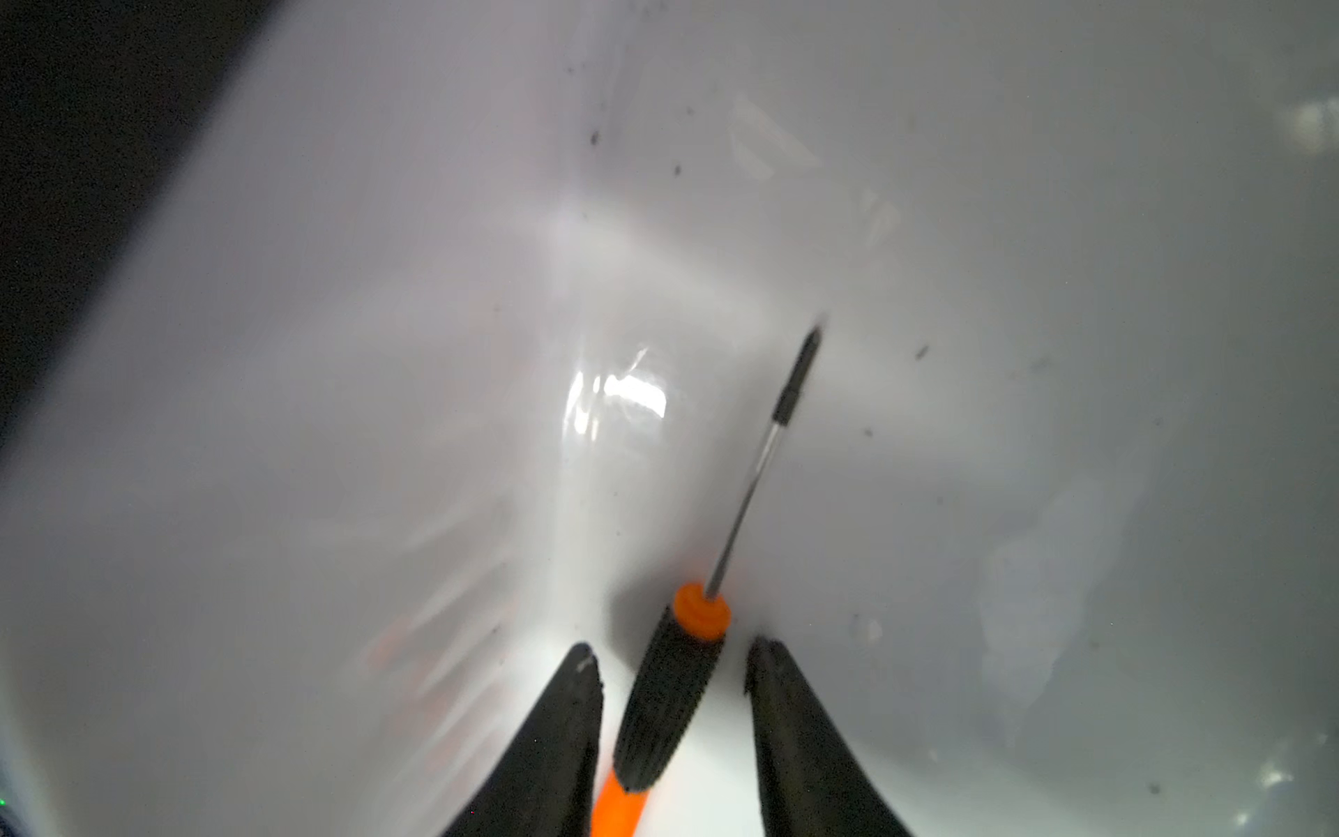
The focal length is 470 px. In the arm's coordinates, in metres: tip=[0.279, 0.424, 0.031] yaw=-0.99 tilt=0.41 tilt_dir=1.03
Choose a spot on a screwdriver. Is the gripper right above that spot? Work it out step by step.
Screwdriver: pixel (671, 715)
Where the gripper would land: (674, 676)
Offset right in the picture ~ 0.000 m
Offset up in the picture ~ -0.007 m
Picture right, in the arm's axes = (cos(yaw), sin(yaw)) = (cos(-0.99), sin(-0.99)) = (0.549, -0.836)
Picture up, in the arm's axes = (-sin(yaw), cos(yaw)) = (0.836, 0.549)
Move = offset right * picture right + offset up * picture up = 0.000 * (0.549, -0.836) + (-0.007) * (0.836, 0.549) = (-0.006, -0.004) m
New position = tip + move = (0.279, 0.424) + (-0.006, -0.004) = (0.273, 0.420) m
Distance to move = sqrt((-0.006)**2 + (-0.004)**2) = 0.007 m
Lined up (within 0.02 m)? 0.007 < 0.02, so yes
